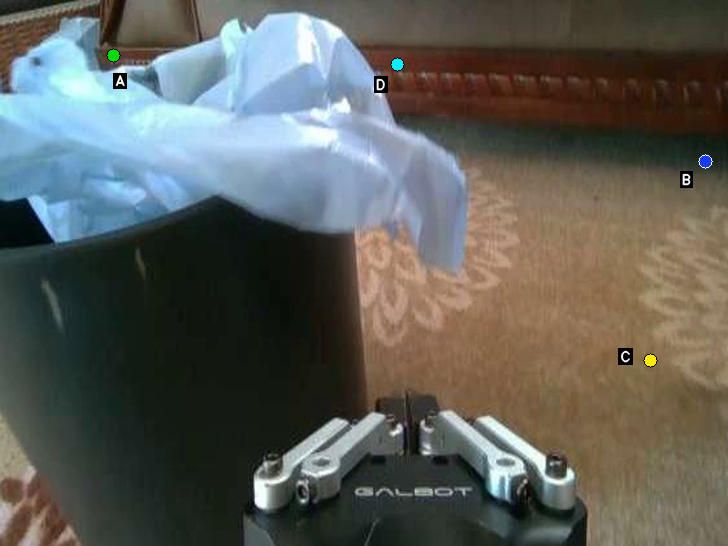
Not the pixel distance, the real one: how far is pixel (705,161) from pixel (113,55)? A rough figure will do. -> About 1149 mm.
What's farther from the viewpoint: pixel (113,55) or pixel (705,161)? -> Pixel (113,55), by depth.
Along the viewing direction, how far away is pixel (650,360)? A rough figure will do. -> About 441 mm from the camera.
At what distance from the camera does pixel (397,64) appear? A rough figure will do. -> Its depth is about 720 mm.
